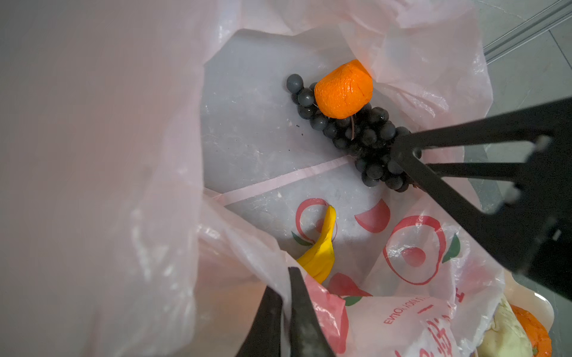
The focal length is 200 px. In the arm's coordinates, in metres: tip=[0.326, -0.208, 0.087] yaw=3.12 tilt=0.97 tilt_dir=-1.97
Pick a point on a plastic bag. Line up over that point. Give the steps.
Plastic bag: pixel (417, 61)
Where the gripper would land: (236, 280)
Error right in the picture ≈ 0.114 m
Error up in the picture ≈ 0.164 m
Picture right, in the arm's axes = (cos(yaw), sin(yaw)) = (cos(3.12), sin(3.12)) = (-1.000, 0.022)
Picture up, in the arm's axes = (-sin(yaw), cos(yaw)) = (-0.022, -1.000)
Move = error right × picture right + error up × picture up = 0.114 × (-1.000, 0.022) + 0.164 × (-0.022, -1.000) = (-0.118, -0.161) m
Goal = tip + move = (0.326, -0.208) + (-0.118, -0.161) = (0.208, -0.369) m
Length of the move = √((-0.118)² + (-0.161)²) = 0.200 m
Lined up already (within 0.02 m)? 0.200 ≥ 0.02, so no
